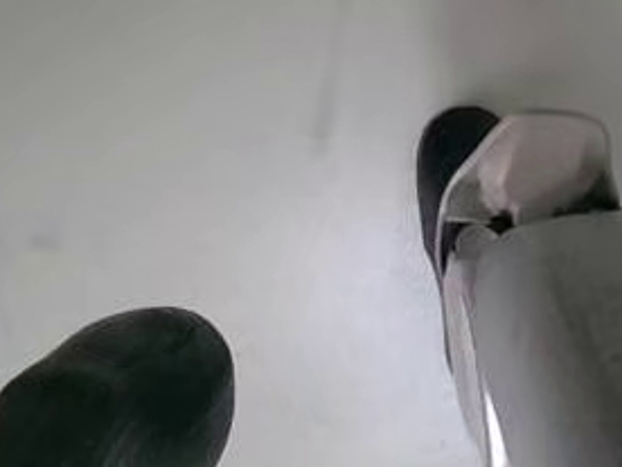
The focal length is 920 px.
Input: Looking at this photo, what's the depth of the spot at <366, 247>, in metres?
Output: 0.611 metres
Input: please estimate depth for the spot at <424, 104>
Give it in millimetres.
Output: 591 millimetres
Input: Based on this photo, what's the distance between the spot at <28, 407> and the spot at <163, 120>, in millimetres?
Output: 552 millimetres
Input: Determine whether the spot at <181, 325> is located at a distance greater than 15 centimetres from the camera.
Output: no
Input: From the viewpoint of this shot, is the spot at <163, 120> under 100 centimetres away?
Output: yes
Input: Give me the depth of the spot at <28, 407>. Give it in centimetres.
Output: 7.7 centimetres
